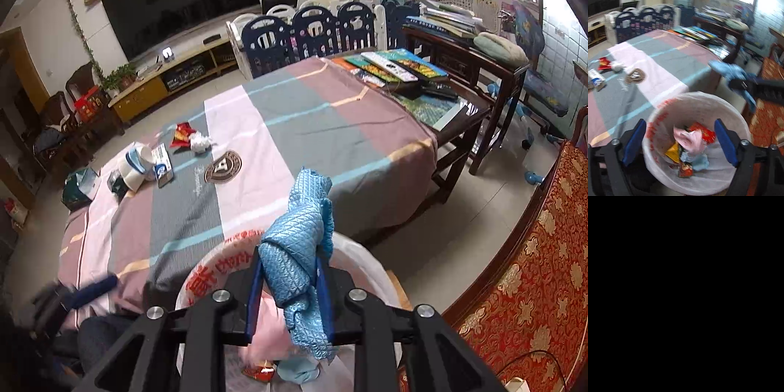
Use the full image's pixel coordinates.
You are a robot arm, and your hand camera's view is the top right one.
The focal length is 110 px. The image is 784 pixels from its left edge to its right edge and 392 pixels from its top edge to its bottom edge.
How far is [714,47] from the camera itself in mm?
596

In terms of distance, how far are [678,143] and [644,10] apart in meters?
1.754

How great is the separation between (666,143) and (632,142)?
0.251 m

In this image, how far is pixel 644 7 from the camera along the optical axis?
173.4 cm

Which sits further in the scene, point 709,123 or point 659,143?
point 709,123

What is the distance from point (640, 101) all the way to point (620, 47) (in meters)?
0.429

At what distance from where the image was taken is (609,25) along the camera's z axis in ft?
3.604

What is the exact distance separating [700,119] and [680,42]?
435mm

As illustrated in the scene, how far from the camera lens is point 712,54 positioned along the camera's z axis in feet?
1.689

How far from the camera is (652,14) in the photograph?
129.9cm

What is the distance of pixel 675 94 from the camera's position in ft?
1.065

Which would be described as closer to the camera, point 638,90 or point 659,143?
point 659,143

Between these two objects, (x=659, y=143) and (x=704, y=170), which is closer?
(x=659, y=143)

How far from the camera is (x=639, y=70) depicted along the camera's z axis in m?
0.378

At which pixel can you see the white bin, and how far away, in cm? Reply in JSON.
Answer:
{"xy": [698, 106], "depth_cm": 35.6}

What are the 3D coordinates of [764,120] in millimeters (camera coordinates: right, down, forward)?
(371, 113, 417)

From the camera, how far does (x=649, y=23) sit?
139.7cm

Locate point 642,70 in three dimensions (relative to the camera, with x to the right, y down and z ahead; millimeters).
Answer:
(-162, -103, 378)
